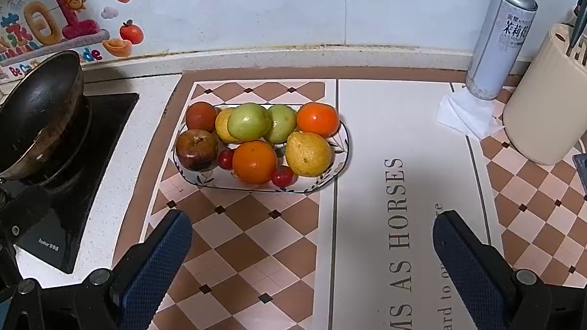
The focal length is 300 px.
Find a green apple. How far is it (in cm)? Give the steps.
Position in the image: (282, 116)
Opposite edges: (279, 143), (283, 104)
Apparent size = √((283 − 279)² + (143 − 104)²) = 39 px
Real size ≈ 5.9 cm
Distance from the camera = focal length × real size / apparent size = 300 × 5.9 / 39 = 45.4 cm
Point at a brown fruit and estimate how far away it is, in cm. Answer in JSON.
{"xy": [201, 114], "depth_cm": 44.9}
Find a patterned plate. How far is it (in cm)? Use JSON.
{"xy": [217, 178], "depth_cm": 43.5}
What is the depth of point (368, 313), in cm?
31.6
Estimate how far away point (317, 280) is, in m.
0.348
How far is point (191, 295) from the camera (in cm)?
33.6
